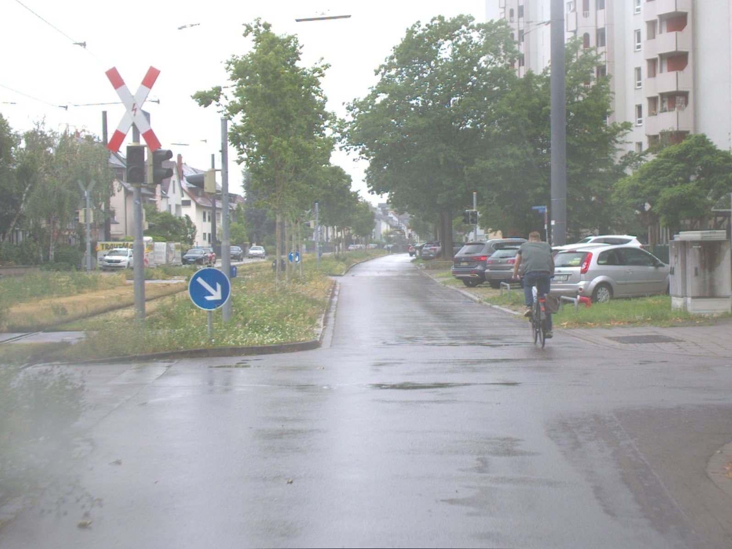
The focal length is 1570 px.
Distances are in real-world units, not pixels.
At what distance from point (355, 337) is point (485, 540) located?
690 inches

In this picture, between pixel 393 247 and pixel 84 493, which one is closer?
pixel 84 493

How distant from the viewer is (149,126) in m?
22.8

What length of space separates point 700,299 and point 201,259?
39.9 feet

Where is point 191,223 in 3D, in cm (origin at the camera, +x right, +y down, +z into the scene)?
(-251, -73, 2266)

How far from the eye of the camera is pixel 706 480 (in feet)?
34.5

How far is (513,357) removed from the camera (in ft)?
68.7

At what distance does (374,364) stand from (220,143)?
12.7 ft

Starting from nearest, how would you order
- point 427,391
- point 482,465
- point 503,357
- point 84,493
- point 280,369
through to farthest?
point 84,493
point 482,465
point 427,391
point 503,357
point 280,369

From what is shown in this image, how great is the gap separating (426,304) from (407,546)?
1432 cm

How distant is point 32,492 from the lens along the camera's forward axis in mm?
8581

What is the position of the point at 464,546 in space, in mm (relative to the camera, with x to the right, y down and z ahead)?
(508, 1397, 8093)

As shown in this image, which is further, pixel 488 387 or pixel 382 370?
pixel 382 370

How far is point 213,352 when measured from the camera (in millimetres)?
21480

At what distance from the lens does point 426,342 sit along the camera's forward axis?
80.6 ft

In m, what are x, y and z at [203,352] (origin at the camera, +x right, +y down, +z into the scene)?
(-2.21, 1.06, 21.33)

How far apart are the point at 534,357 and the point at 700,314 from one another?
9.49m

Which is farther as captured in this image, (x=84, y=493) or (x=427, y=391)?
(x=427, y=391)

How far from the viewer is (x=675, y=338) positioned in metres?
24.5

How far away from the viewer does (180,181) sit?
875 inches

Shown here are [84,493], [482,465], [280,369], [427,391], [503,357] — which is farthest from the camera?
[280,369]

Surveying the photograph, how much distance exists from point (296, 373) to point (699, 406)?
8.51 metres

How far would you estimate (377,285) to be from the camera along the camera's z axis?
22.3m
